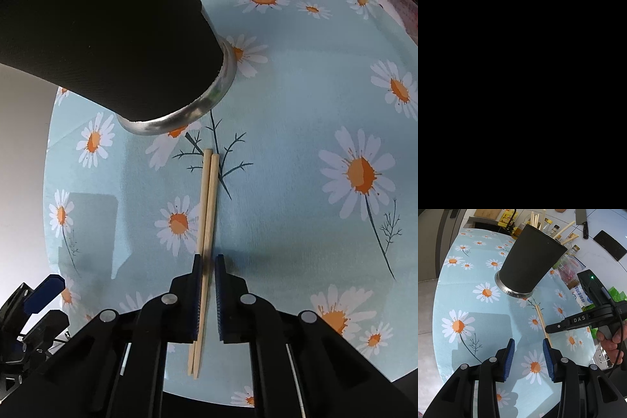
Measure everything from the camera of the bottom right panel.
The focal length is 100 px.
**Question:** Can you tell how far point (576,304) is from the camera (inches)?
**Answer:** About 14.3 inches from the camera.

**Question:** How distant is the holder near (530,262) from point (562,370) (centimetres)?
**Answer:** The distance is about 18.6 centimetres.

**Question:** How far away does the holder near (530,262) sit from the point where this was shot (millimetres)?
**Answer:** Maybe 177 millimetres.

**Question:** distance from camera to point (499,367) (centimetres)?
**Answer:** Looks like 7.3 centimetres.

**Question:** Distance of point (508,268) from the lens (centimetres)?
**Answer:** I'd say 20.5 centimetres.

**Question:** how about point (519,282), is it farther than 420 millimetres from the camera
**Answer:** no

